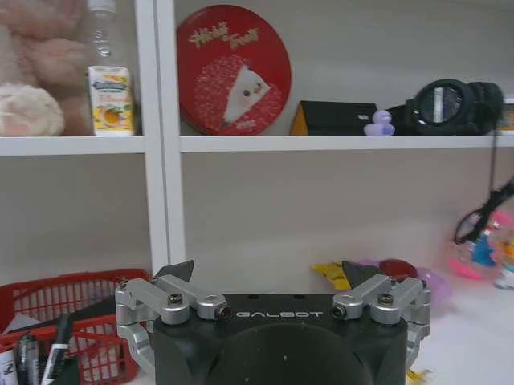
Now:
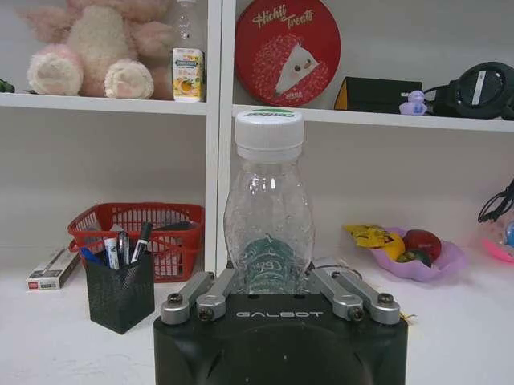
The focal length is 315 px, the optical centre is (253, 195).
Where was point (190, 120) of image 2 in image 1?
[121, 161]
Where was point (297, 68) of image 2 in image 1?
[247, 93]
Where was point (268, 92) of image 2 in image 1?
[216, 122]
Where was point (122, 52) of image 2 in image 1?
[12, 76]
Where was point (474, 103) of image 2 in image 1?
[435, 120]
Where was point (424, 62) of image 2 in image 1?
[369, 85]
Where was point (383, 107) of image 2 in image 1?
[345, 131]
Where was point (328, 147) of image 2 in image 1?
[285, 180]
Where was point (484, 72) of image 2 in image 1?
[441, 89]
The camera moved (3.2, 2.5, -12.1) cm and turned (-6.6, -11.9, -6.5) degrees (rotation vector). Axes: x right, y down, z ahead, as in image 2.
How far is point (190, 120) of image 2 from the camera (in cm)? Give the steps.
In image 1: (121, 161)
Lens distortion: small
Corrected for the turn = (121, 161) rotated by (6.6, 11.9, 6.5) degrees = (197, 116)
Shift in x = 197 - 190 = 7 px, too small to triangulate
Depth by eye ≈ 69.2 cm
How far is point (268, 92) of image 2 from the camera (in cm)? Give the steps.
In image 1: (216, 122)
Lens distortion: small
Corrected for the turn = (216, 122) rotated by (6.6, 11.9, 6.5) degrees = (292, 82)
Shift in x = 292 - 268 = 24 px
Pixels from centre = 292 - 253 = 39 px
Depth = (focal length · move right - pixels from centre · move ahead) / shift = (315 · 3.2 - 39 · (-12.1)) / 24 = (1008 - (-471.9)) / 24 = 1479.9 / 24 = 61.7 cm
